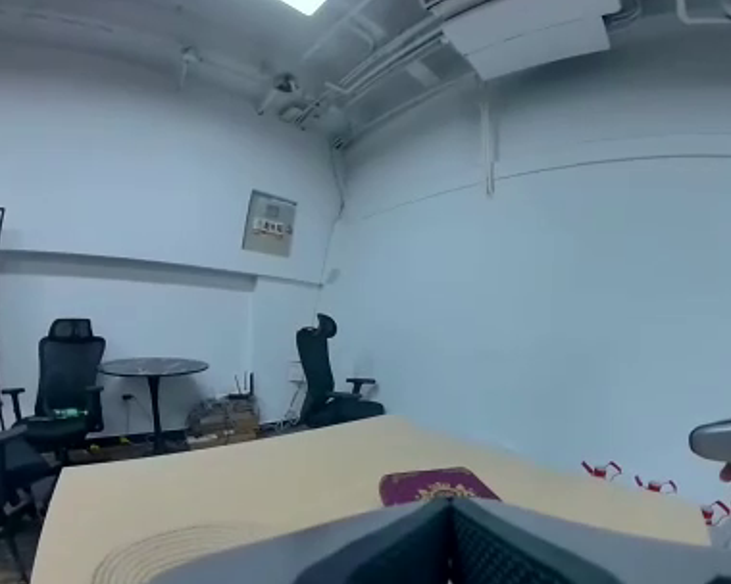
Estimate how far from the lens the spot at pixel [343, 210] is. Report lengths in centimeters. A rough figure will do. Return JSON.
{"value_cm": 312}
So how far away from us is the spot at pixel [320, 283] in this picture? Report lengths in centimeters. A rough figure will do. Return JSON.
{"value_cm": 306}
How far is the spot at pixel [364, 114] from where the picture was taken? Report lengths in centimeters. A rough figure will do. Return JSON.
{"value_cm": 286}
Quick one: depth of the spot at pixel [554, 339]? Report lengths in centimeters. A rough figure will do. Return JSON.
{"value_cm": 129}
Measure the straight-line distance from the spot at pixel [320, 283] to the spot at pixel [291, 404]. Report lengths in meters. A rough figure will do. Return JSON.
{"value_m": 1.25}
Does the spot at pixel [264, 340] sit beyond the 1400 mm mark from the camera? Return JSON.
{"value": true}
